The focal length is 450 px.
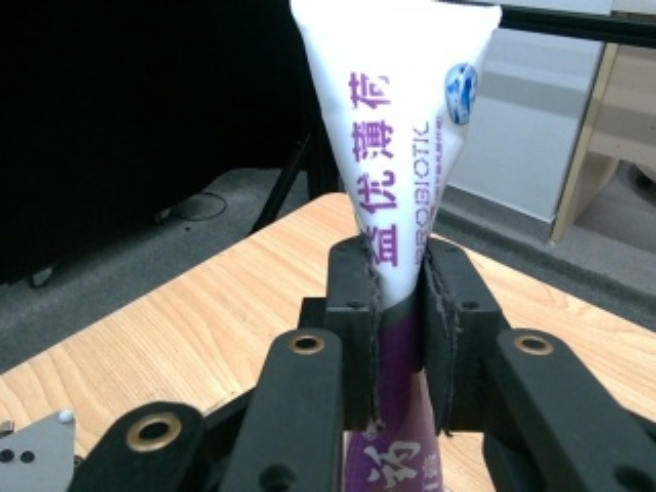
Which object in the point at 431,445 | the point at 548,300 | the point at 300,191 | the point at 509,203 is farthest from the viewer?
the point at 300,191

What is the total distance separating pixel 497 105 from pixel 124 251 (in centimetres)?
126.8

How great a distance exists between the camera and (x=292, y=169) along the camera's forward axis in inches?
56.48

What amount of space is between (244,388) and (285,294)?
0.332 feet

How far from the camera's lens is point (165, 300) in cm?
41.7

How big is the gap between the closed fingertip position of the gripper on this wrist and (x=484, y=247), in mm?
1355

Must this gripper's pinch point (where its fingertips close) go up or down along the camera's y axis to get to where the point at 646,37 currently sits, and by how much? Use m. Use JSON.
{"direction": "up", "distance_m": 0.368}

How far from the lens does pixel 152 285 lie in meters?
1.360

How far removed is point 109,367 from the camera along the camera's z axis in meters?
0.360

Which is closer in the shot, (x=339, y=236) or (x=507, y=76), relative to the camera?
(x=339, y=236)

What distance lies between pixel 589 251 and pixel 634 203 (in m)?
0.371

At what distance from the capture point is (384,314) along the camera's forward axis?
0.091 metres

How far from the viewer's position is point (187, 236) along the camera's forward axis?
154.7cm

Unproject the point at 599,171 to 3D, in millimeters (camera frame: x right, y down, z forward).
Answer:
(895, -247, 1409)

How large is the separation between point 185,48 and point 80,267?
750 millimetres

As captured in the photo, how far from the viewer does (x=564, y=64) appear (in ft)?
3.643

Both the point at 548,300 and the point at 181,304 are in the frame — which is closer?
the point at 548,300

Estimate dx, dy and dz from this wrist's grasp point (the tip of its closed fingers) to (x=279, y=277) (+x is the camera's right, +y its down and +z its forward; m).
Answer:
(-0.061, 0.024, 0.319)

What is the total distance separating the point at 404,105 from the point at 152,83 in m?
1.390

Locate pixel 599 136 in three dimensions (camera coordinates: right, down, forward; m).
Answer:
(0.730, -0.295, 1.149)

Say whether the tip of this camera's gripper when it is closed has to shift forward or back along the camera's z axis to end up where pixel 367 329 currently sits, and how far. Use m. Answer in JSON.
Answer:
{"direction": "back", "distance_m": 0.036}

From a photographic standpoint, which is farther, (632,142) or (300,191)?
(300,191)

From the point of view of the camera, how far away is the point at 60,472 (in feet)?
0.571

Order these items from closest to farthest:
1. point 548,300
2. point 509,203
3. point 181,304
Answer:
point 548,300, point 181,304, point 509,203

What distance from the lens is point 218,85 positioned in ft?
4.746

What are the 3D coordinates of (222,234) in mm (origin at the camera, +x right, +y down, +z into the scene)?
(-358, -39, 1551)

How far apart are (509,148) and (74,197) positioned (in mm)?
1283
